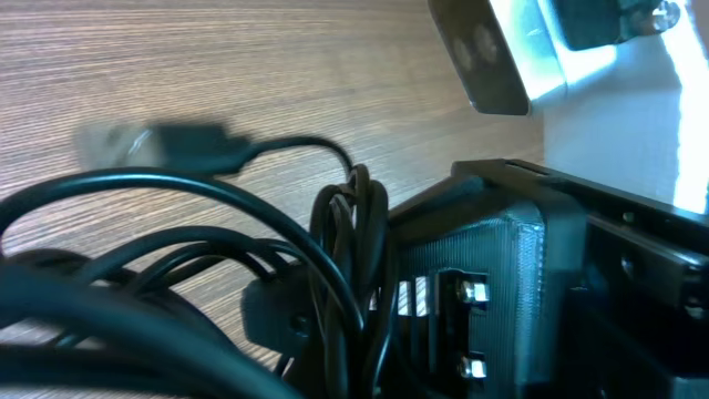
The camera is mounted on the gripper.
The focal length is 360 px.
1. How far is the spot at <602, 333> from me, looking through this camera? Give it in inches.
3
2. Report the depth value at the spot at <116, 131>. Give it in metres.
0.25
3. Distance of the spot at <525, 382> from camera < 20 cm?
Yes
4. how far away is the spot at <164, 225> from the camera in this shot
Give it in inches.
10
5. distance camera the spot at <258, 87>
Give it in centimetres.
32
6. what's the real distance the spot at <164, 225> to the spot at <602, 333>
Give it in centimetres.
26
